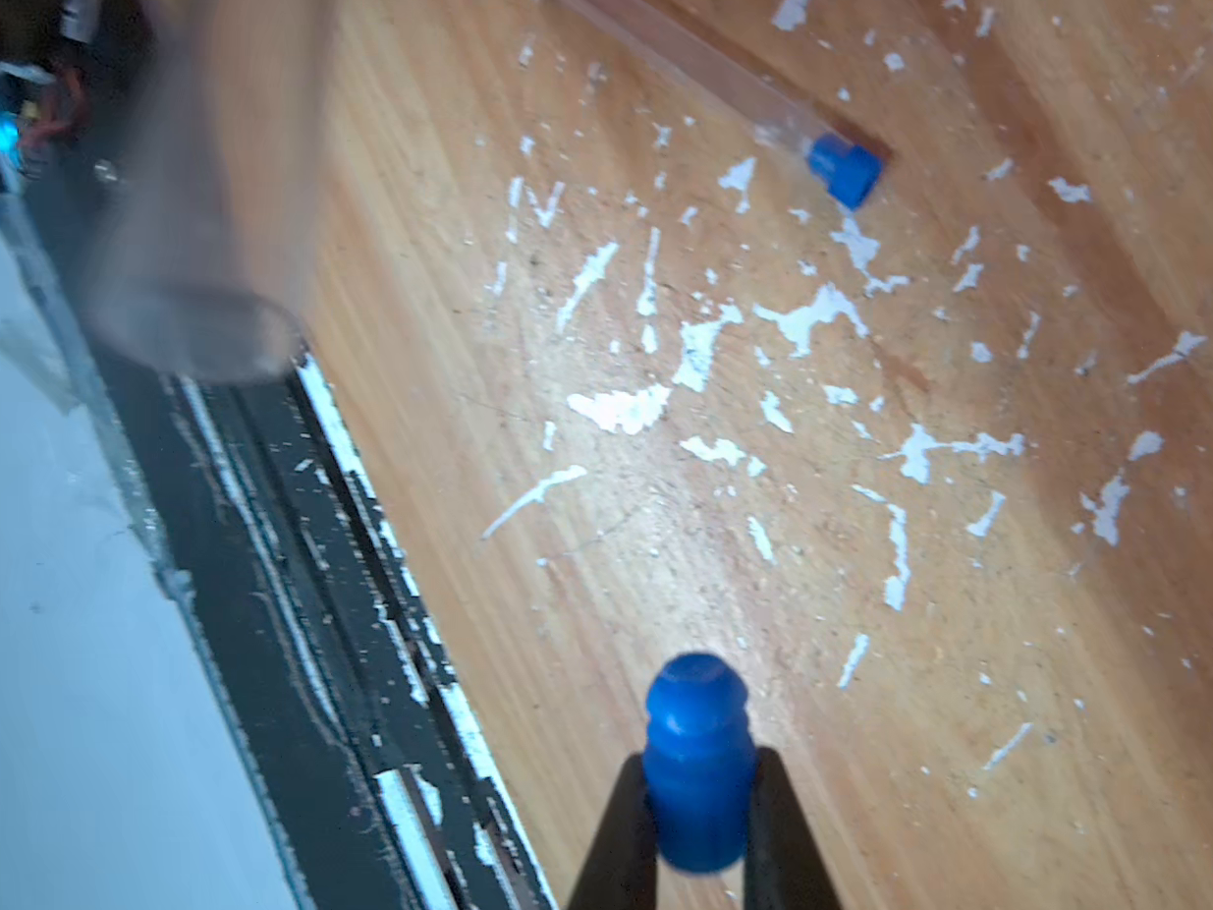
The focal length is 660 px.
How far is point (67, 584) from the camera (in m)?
0.33
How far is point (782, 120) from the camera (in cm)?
21.4
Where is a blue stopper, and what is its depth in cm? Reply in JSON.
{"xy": [696, 762], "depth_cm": 8.4}
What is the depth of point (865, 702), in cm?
21.9
